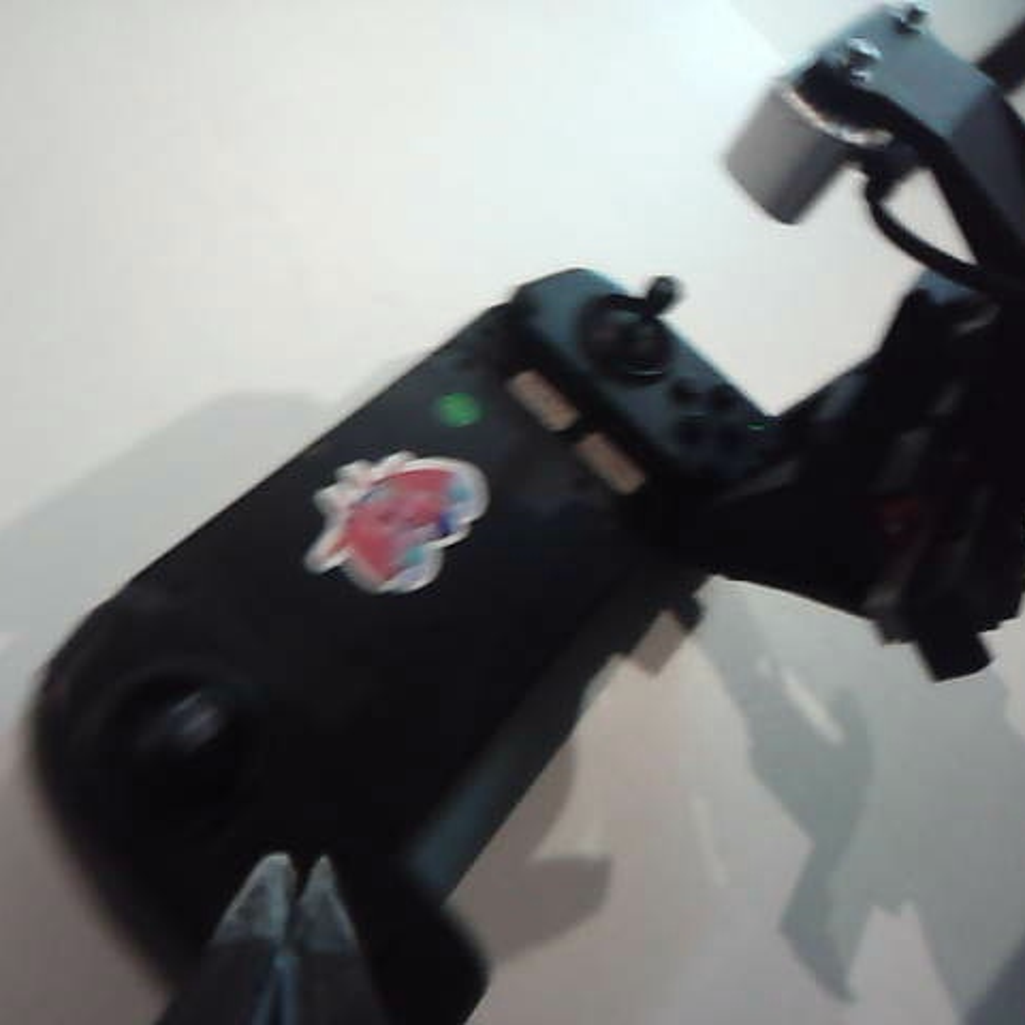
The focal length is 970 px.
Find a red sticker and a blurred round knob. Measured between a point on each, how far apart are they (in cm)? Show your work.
Red sticker: pixel (402, 517), depth ≈ 23.6 cm
Blurred round knob: pixel (186, 729), depth ≈ 18.3 cm
Gap across the image ≈ 5.7 cm
Depth gap = 23.6 - 18.3 = 5.3 cm
Total distance = √(gap across the image² + depth gap²) = √(5.7² + 5.3²) = 7.8 cm
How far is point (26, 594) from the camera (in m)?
0.222
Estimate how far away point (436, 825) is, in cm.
20.6
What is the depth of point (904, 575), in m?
0.185
